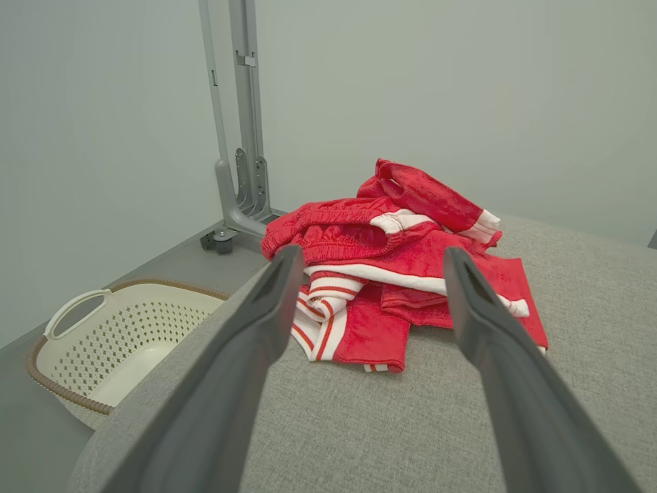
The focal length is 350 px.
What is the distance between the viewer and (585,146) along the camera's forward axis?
61.2cm

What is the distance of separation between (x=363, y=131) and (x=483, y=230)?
615 mm

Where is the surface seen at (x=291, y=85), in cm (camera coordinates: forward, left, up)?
(86.3, 9.1, 40.0)

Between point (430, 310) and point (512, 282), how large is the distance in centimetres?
7.0

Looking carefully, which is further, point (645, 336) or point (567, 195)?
point (567, 195)

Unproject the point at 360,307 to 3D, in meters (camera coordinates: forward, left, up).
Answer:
(0.274, -0.025, -0.048)

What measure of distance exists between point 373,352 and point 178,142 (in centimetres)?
74.6

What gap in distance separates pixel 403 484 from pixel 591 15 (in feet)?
2.44

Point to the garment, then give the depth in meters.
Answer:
[404,272], 0.258 meters

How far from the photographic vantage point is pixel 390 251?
27.6cm

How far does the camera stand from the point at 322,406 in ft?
0.75

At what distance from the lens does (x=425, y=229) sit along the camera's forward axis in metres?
0.27

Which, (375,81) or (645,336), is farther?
(375,81)

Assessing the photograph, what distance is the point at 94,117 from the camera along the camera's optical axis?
64.3 centimetres

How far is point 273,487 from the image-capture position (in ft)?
0.64

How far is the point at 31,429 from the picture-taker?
0.56m

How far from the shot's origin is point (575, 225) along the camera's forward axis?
68.1cm

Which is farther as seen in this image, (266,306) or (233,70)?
(233,70)
